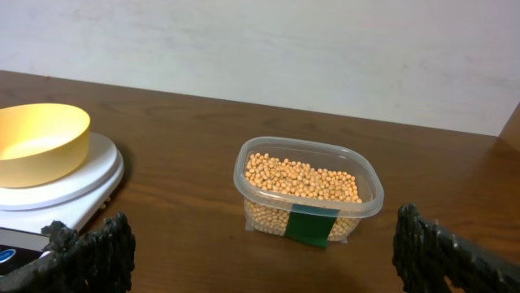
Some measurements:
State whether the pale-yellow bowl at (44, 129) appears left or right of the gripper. Left, as far as I can tell.
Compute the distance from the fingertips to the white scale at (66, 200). Distance is 266 millimeters.
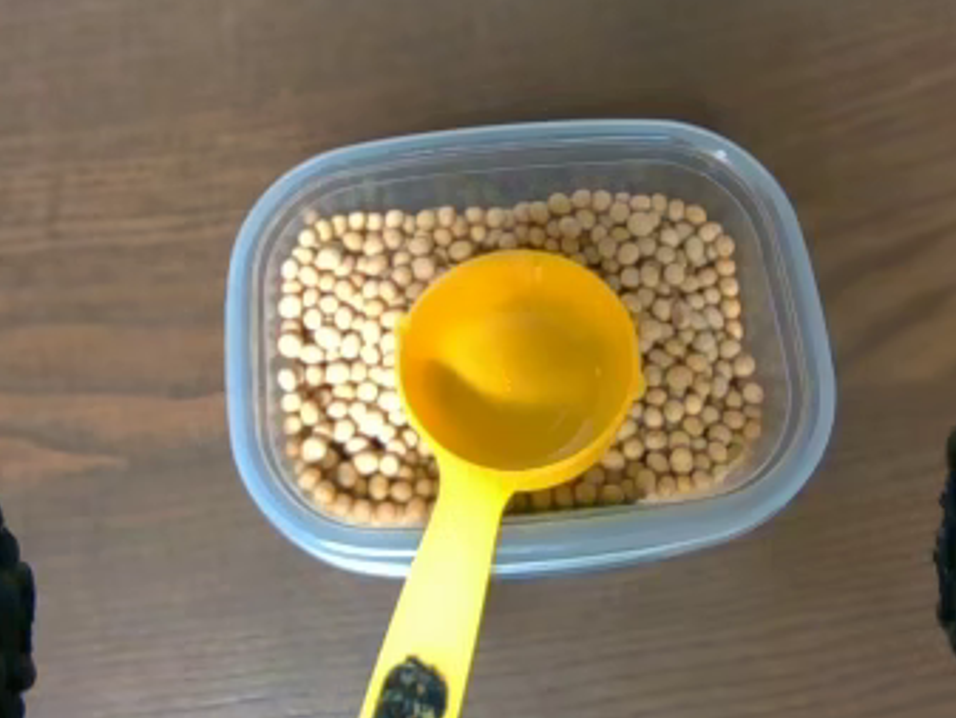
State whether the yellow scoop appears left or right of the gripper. Right, as far as I can tell.
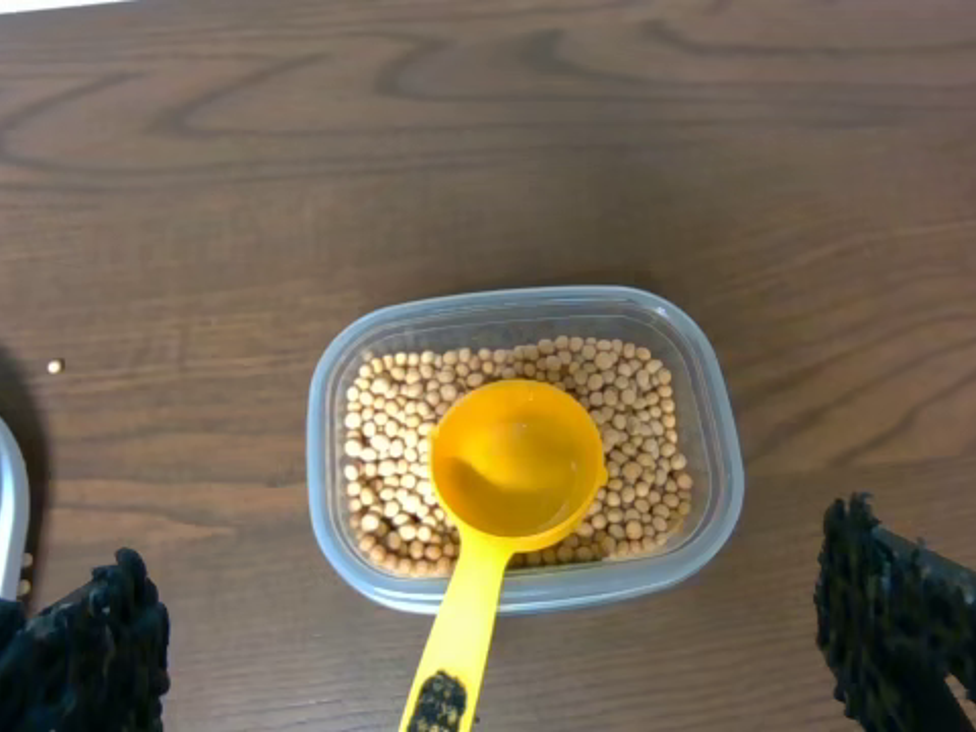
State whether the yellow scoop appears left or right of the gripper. Right, as far as I can tell.
